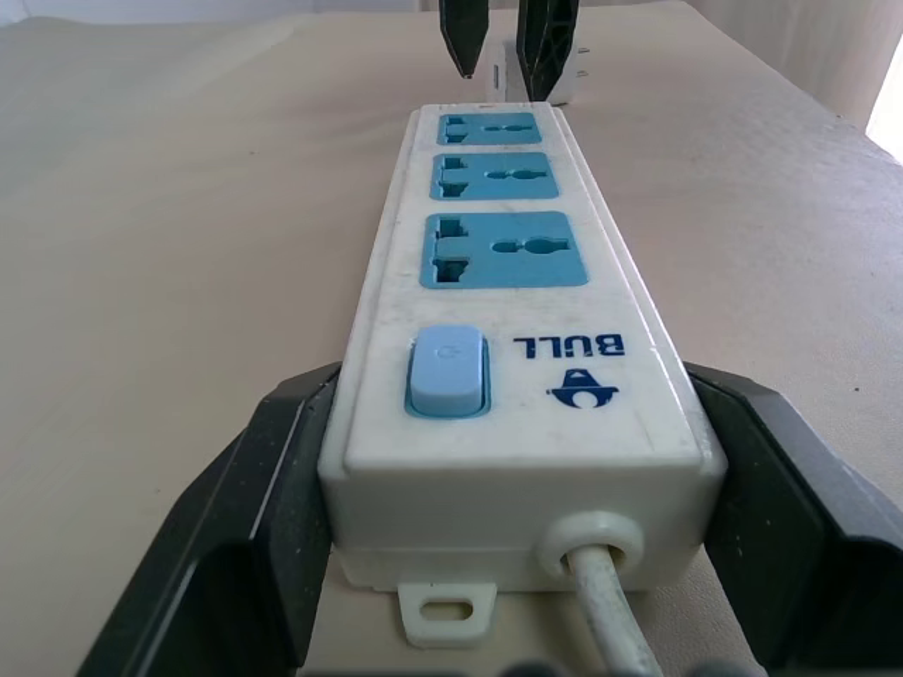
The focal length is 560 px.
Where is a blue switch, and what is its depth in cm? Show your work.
Position in the image: (446, 387)
Edge pixels: (411, 370), (484, 370)
Span in pixels = 484 − 411 = 73 px
True span ≈ 1.1 cm
Depth = focal length × true span / span in pixels = 560 × 1.1 / 73 = 8.4 cm
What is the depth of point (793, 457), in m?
0.065
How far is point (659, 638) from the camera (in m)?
0.087
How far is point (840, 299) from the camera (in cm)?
16.0
